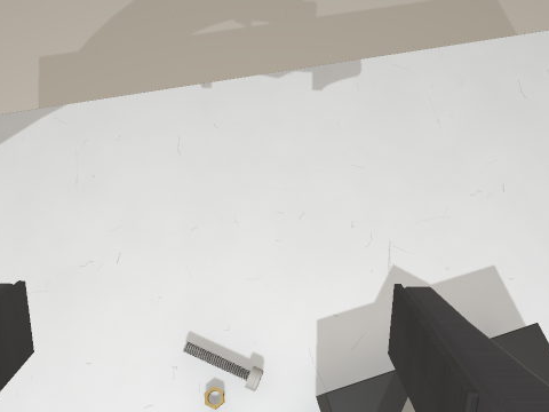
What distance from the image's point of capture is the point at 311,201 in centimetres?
38.2

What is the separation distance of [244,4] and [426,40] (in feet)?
2.245

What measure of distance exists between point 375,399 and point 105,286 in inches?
8.34

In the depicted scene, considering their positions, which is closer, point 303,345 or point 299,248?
point 303,345

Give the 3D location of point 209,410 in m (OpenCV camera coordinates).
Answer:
(-0.045, 0.141, 0.315)

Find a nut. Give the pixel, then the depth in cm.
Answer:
[207, 395], 31.3 cm

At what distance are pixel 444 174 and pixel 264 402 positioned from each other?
0.775ft

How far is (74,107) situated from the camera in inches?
16.48

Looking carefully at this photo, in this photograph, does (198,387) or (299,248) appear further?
(299,248)

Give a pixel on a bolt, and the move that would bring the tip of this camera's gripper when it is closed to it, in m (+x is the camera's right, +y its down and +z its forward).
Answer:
[227,365], offset (-0.019, 0.087, 0.219)

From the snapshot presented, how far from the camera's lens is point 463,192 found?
0.387 m

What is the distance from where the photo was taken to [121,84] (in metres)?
1.560

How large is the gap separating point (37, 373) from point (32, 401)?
18 mm

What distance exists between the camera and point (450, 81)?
0.436m

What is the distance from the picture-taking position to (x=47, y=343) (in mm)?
332

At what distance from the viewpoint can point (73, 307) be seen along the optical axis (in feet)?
1.125

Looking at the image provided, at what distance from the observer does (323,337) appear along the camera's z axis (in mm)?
337

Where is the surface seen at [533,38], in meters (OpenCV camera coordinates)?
(0.259, -0.167, 0.460)
